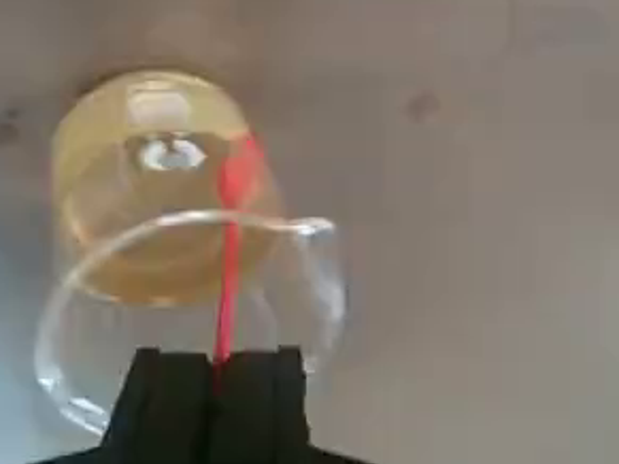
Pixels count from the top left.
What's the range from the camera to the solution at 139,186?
21.5 centimeters
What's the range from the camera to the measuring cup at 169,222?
19.3 centimeters
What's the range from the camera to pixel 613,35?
30.7 centimeters
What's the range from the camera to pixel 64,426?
35.0 centimeters
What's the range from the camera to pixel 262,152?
28.8 centimeters
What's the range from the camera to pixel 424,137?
31.1 centimeters
